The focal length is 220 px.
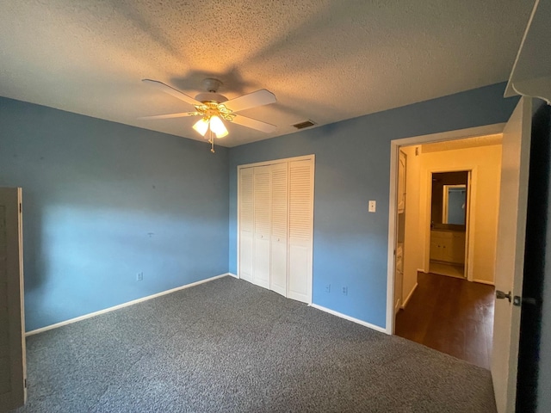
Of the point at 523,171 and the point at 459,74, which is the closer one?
the point at 523,171

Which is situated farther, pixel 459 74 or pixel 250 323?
pixel 250 323

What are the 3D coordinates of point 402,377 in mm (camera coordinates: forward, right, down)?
(1782, 1038, 1397)

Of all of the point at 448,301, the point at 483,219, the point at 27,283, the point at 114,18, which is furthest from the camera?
the point at 483,219

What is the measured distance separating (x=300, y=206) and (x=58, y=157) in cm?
290

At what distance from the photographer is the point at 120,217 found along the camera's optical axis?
2867 mm

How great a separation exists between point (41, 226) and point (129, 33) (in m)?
2.27

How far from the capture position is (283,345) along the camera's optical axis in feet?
7.10

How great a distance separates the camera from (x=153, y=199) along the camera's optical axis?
3.15 m

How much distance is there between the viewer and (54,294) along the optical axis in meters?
2.41

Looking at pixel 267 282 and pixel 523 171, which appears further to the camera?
pixel 267 282

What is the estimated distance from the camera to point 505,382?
1.26 m

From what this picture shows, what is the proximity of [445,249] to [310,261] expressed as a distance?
167 inches

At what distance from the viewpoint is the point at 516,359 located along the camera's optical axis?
3.86 feet

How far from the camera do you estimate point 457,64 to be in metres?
1.56

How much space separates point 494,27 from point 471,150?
12.4ft

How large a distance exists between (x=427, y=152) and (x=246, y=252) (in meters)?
4.11

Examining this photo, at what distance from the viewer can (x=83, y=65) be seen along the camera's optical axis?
1596 millimetres

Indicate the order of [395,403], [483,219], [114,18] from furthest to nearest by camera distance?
1. [483,219]
2. [395,403]
3. [114,18]

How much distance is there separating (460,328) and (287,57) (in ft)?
11.0

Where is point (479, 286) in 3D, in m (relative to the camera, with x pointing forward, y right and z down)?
(3.82, 3.59, 1.41)

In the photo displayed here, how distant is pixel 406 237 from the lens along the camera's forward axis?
10.3ft

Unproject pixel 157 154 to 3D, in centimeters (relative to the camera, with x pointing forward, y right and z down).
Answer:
(317, -172, -76)
